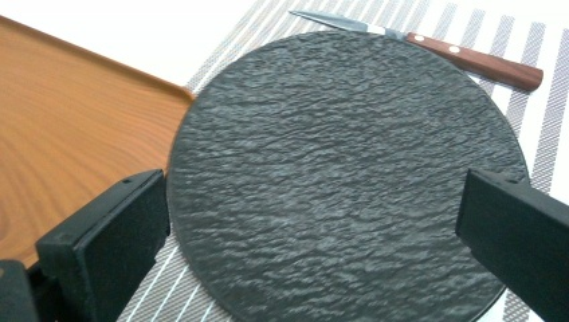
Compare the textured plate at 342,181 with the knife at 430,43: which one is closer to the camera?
The textured plate
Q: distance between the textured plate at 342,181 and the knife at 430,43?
About 13.7 cm
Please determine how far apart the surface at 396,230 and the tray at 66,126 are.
About 25.1 cm
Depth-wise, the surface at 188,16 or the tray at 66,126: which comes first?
The tray at 66,126
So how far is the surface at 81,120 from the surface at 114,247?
About 21.2 cm
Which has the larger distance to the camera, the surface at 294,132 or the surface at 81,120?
The surface at 81,120
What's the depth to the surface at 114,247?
About 6.4 cm
